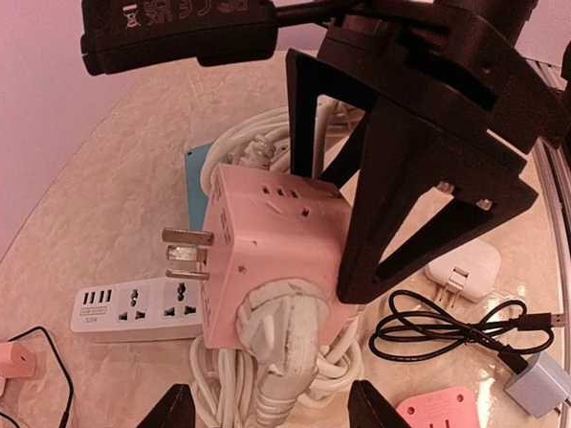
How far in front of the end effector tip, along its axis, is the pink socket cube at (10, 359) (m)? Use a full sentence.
The along-axis distance from the fingertips to the pink socket cube at (10, 359) works out to 0.110m.

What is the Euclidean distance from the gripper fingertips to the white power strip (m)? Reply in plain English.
Straight-line range from the fingertips to the white power strip: 0.212m.

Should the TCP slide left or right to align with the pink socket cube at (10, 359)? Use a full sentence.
To bring the tool in line with the pink socket cube at (10, 359), nudge it left.

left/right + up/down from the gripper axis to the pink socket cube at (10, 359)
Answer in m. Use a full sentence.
In the tool frame, pointing the fingers straight at the pink socket cube at (10, 359) calls for a shift of 0.256m to the left and 0.140m down.

